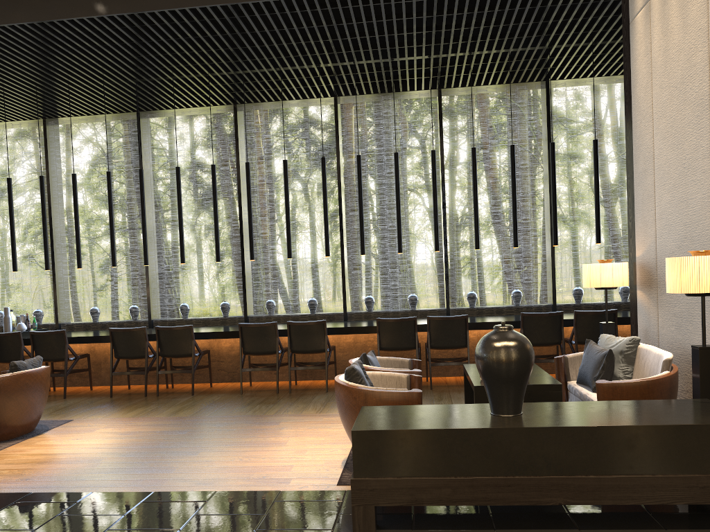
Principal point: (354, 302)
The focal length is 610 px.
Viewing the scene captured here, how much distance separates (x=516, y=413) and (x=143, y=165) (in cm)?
774

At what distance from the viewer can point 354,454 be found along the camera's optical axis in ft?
10.0

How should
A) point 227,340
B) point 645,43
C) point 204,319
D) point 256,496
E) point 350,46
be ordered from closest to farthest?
point 256,496, point 645,43, point 350,46, point 227,340, point 204,319

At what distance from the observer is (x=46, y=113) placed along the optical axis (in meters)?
9.11

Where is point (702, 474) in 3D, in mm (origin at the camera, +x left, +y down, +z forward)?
(-1636, 811, 2894)

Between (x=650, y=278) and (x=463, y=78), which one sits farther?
(x=463, y=78)

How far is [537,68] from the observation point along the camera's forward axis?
8246 millimetres

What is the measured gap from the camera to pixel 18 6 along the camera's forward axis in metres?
6.00

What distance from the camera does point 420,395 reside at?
3.90m

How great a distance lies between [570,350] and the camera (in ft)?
24.7

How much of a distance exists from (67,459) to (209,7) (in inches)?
168

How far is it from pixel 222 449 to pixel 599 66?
7021mm

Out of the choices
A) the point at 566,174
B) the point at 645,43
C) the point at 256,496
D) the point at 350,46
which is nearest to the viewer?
the point at 256,496

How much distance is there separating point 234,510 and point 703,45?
13.6 ft

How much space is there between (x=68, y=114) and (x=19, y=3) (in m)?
3.47

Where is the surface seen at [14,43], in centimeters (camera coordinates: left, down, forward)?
(362, -274, 651)

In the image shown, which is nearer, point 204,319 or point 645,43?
point 645,43

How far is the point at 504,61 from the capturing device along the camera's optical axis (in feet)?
25.5

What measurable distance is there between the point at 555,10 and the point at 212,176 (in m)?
4.44

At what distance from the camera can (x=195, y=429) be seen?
5.46 meters

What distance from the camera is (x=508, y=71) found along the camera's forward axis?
811cm

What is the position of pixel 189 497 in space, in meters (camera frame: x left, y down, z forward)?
(0.99, 1.17, 3.69)

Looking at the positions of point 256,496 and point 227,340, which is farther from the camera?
point 227,340
